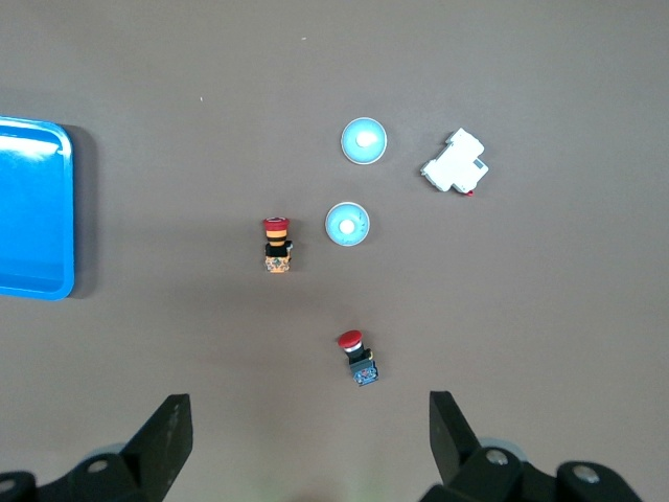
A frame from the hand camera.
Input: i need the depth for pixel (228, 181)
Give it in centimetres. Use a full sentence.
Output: Relative to the camera, pixel (228, 181) sits at a depth of 59.6 centimeters.
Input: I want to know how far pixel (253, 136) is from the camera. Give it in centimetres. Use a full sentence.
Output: Pixel (253, 136) is at a depth of 58.2 centimeters.
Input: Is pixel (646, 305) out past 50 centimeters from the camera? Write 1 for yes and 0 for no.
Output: 1
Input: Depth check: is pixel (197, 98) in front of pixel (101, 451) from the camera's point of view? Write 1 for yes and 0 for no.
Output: 1
